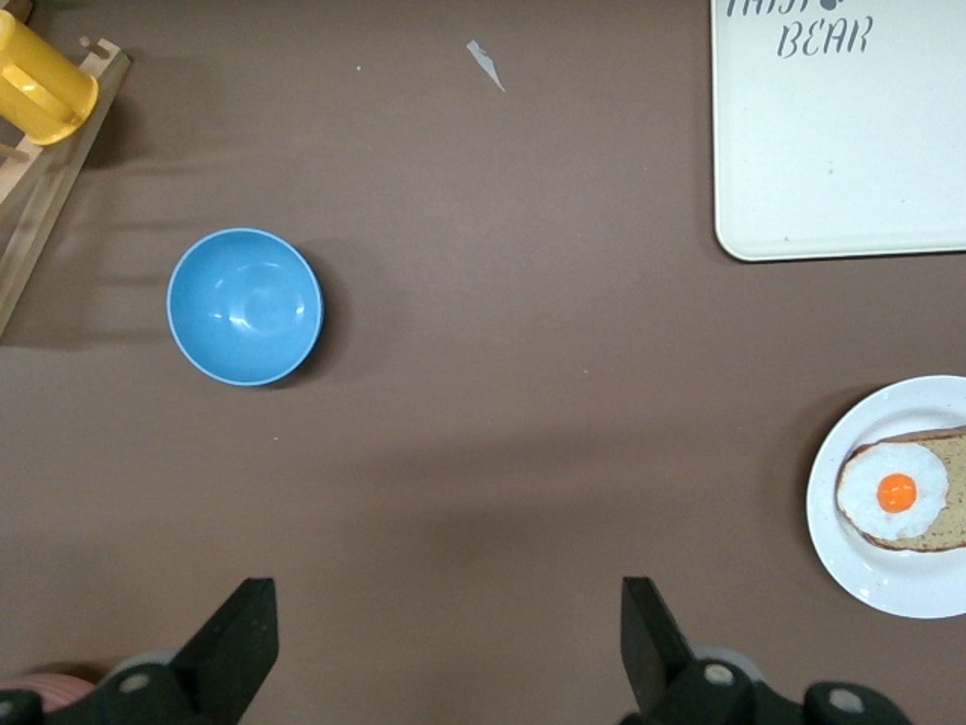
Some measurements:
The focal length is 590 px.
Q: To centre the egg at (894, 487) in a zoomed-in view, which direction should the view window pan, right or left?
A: Right
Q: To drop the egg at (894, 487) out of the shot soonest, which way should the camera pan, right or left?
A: Left
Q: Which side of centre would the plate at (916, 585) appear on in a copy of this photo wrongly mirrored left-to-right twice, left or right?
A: Right
